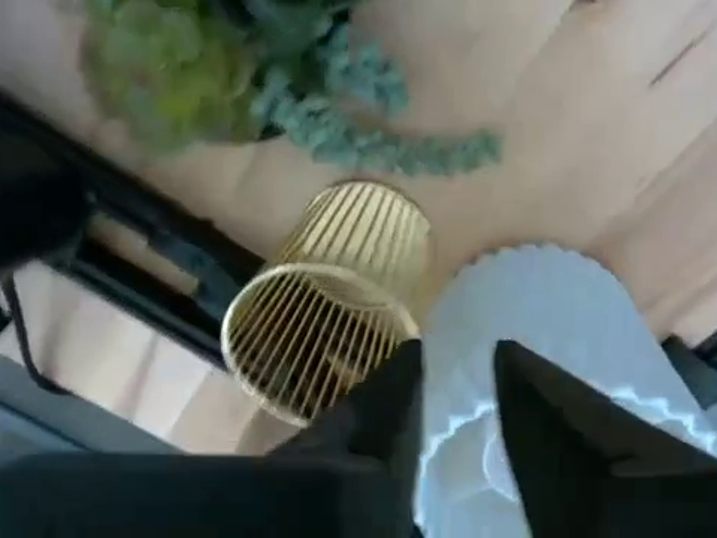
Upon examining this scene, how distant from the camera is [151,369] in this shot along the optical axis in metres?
0.357

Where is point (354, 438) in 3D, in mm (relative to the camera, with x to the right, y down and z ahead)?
(0, 22, 63)

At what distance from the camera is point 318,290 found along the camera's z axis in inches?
11.69

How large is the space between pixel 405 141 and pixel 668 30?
0.426 feet

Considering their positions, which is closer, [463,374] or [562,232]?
[463,374]

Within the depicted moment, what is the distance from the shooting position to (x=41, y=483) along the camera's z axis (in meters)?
0.040

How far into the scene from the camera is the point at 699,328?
0.267 m

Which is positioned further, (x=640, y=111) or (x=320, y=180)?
(x=320, y=180)

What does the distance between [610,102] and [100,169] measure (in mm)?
260

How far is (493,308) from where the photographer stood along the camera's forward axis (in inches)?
8.47

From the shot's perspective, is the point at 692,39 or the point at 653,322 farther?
the point at 653,322

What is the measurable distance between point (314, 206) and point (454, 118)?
9.0 centimetres

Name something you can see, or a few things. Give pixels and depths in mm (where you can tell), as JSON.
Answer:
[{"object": "white ribbed pot", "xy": [553, 336], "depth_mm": 187}, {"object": "round gold wire basket", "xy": [321, 292]}]

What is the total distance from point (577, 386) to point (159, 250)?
270 mm

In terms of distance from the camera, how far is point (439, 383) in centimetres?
18.7

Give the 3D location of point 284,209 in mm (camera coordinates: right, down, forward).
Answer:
(-42, -34, 284)

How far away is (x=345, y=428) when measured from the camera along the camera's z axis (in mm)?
66

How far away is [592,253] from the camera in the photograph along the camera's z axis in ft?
0.851
